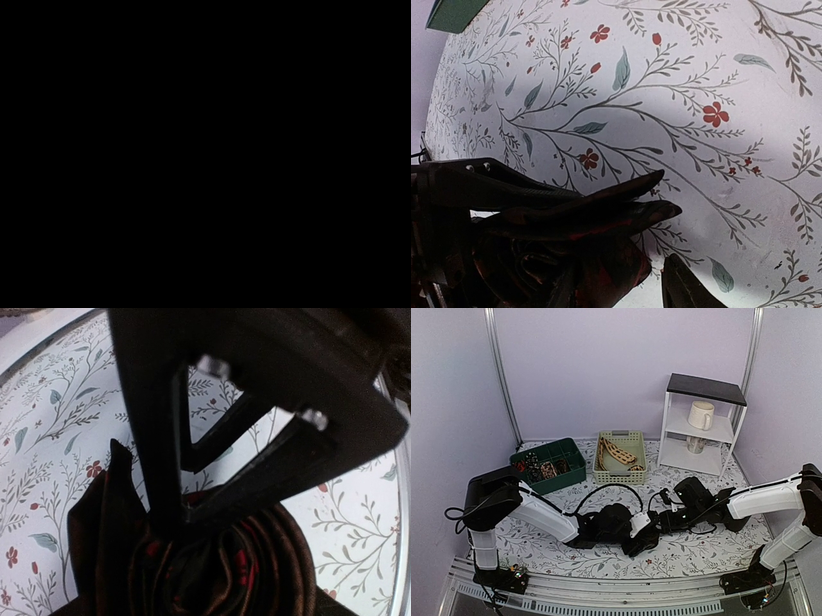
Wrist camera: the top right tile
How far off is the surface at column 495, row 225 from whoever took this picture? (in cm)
Around 10 cm.
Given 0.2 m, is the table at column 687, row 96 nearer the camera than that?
Yes
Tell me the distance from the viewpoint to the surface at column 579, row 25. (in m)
Close to 0.16 m.
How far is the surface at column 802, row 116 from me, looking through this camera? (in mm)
The depth is 86 mm.
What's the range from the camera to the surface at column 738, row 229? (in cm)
10 cm or so.
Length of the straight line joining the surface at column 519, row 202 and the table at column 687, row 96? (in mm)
About 108 mm, straight-line.
